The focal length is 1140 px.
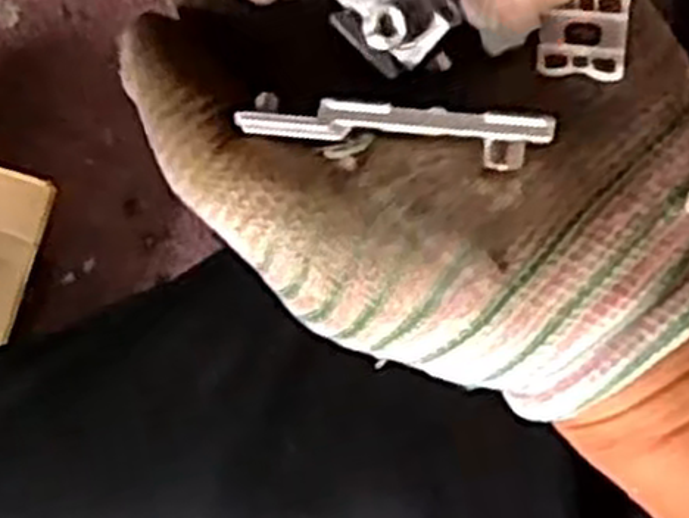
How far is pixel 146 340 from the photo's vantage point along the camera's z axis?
358 millimetres

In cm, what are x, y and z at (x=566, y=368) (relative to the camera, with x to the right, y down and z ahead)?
(4.7, 2.3, 24.8)

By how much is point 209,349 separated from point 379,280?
4.97 inches

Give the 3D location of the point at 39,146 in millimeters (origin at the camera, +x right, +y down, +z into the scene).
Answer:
(-233, -86, 851)

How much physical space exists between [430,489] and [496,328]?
3.39 inches

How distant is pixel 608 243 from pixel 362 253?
0.167 ft

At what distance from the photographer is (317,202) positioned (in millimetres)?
236

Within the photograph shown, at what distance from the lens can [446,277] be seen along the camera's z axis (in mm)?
234

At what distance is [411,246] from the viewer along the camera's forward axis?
23.4cm

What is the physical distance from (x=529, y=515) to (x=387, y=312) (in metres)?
0.092

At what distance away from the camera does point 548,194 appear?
240 mm

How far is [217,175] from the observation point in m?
0.238

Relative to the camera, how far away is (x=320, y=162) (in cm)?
23.7

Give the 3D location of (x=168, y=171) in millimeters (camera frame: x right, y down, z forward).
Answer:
(-38, -19, 243)

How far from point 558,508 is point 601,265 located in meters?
0.084

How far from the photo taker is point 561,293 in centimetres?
23.8

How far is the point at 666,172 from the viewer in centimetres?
24.8

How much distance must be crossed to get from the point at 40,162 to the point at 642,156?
0.670 m
